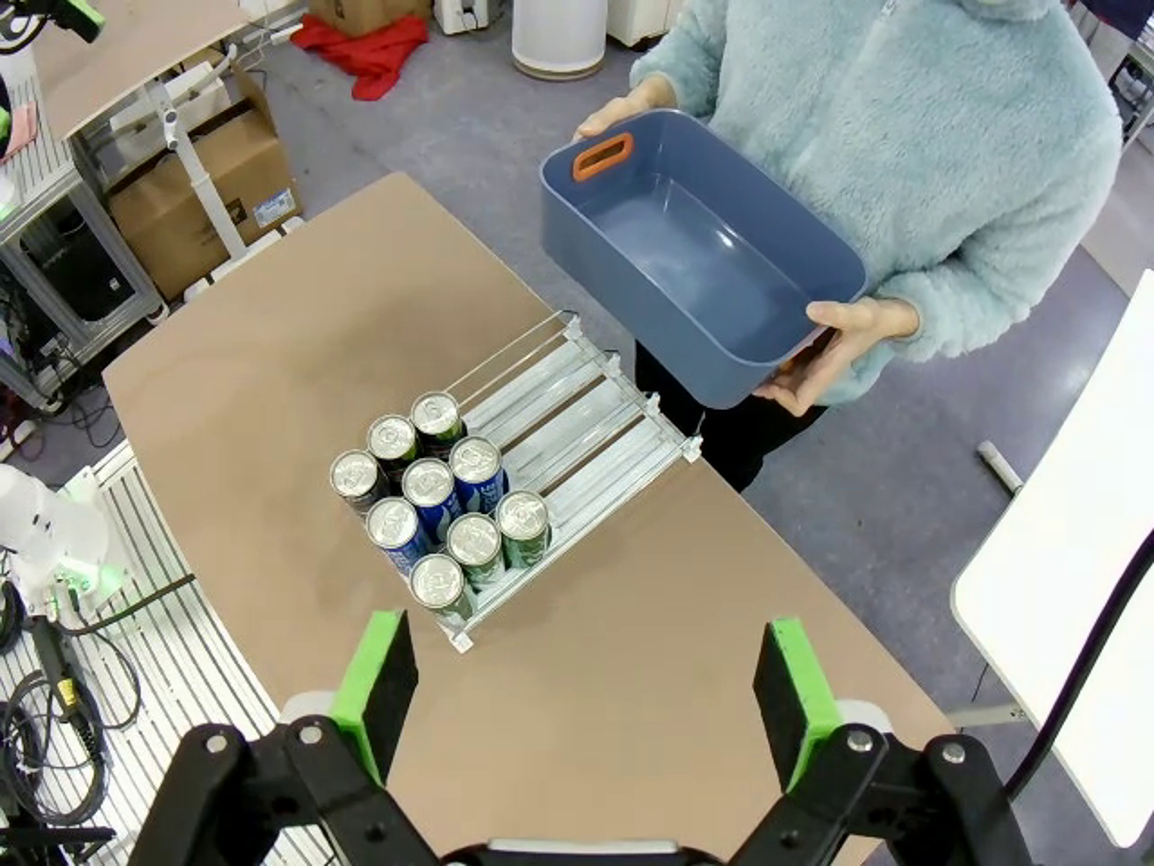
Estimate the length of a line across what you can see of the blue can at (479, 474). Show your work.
Actual size ≈ 4.8 cm
Edge pixels: (455, 481), (502, 469)
Size in pixels = √((502 − 455)² + (481 − 469)²) = 49 px
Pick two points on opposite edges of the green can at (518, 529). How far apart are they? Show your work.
Actual size ≈ 4.7 cm
Edge pixels: (501, 534), (548, 522)
Size in pixels = √((548 − 501)² + (534 − 522)²) = 49 px
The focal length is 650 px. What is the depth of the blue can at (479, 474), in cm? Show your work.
Depth = focal length × actual size ÷ size in pixels = 650 × 4.8 ÷ 49 = 63.7 cm
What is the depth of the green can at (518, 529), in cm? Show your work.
Depth = focal length × actual size ÷ size in pixels = 650 × 4.7 ÷ 49 = 62.3 cm
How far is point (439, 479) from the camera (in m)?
0.63
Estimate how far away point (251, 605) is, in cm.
70.3
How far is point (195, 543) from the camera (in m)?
0.73
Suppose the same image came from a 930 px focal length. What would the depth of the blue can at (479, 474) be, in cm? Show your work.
Depth = focal length × actual size ÷ size in pixels = 930 × 4.8 ÷ 49 = 91.1 cm
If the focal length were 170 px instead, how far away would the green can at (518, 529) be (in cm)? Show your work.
Depth = focal length × actual size ÷ size in pixels = 170 × 4.7 ÷ 49 = 16.3 cm
